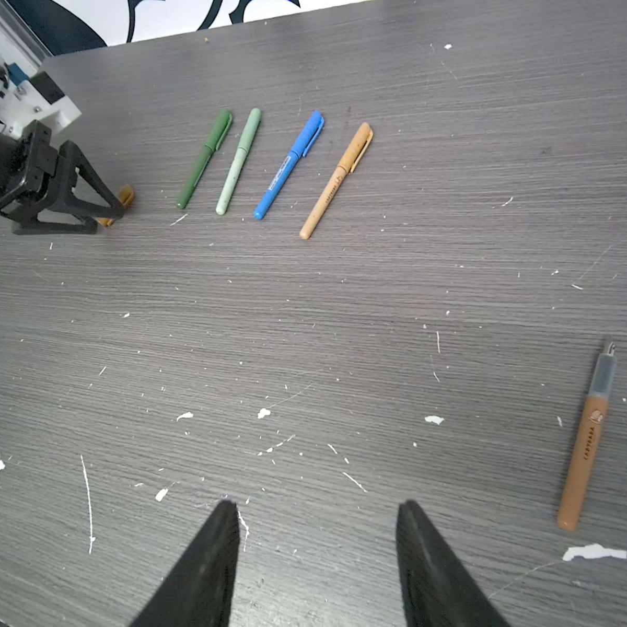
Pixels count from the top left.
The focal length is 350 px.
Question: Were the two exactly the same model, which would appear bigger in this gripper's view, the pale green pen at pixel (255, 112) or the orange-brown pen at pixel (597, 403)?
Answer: the orange-brown pen

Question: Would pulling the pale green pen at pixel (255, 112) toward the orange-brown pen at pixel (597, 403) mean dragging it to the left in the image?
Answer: no

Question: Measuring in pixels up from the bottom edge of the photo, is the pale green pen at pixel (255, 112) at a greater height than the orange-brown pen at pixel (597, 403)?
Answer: yes

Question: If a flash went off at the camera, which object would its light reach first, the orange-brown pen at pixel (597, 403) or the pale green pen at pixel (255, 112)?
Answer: the orange-brown pen

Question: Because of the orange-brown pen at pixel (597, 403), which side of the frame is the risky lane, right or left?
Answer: right

